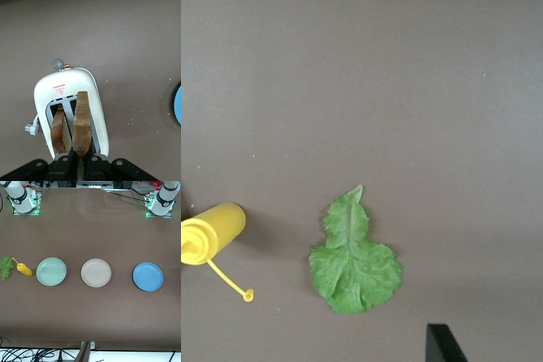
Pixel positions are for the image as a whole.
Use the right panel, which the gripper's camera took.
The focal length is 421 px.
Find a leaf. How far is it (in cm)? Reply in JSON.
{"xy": [355, 264], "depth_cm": 55.2}
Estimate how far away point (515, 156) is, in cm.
54.7
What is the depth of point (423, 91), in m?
0.540
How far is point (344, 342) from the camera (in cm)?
57.5
